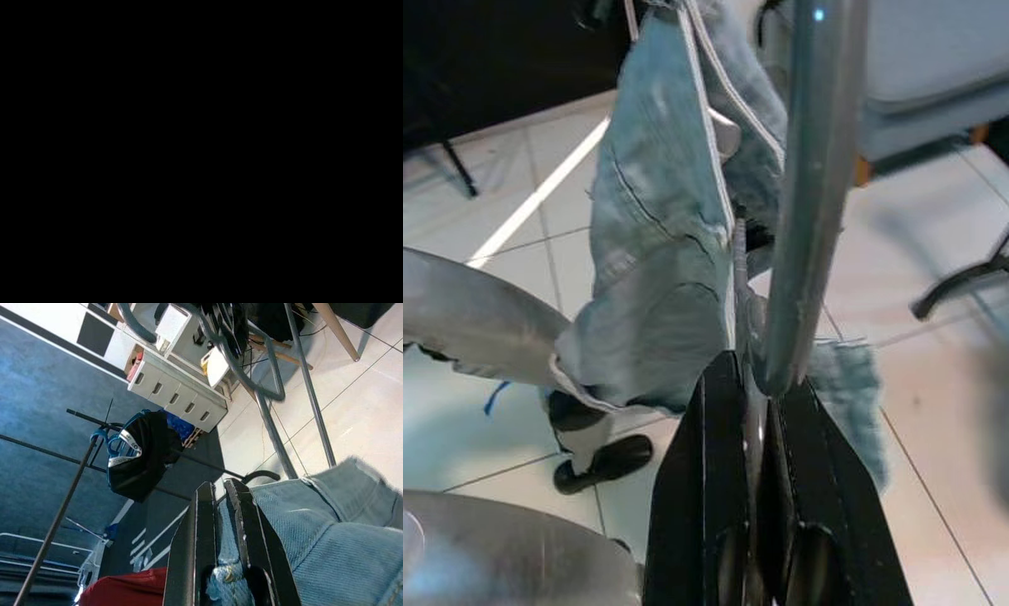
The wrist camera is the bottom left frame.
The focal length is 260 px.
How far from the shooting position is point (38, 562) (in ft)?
1.955

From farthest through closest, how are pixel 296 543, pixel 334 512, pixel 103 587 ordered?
1. pixel 103 587
2. pixel 334 512
3. pixel 296 543

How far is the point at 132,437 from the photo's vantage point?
95.5cm

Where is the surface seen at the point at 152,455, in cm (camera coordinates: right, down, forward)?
(-19.4, 0.8, 97.3)

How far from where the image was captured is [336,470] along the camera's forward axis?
0.193 metres

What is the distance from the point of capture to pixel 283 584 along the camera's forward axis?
0.201 ft

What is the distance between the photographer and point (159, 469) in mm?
1011

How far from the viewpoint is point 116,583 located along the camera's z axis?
590 mm

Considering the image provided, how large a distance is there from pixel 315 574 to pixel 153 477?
3.083 ft

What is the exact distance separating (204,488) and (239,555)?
2.9cm

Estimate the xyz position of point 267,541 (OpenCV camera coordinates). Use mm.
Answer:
(18, 25, 72)

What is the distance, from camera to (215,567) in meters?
0.064

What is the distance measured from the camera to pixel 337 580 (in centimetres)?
10.1

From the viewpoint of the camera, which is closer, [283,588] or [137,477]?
[283,588]

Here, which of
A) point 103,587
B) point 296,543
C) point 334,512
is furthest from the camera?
point 103,587

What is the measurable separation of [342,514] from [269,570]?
0.404ft

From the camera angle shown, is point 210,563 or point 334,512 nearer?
point 210,563

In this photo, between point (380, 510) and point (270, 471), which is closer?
point (380, 510)

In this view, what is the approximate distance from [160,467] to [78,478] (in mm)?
302

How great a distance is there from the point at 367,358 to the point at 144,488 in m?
1.097

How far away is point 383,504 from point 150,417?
2.827ft

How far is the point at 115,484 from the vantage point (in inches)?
39.68

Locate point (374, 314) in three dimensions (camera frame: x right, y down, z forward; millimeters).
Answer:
(767, -614, 1132)
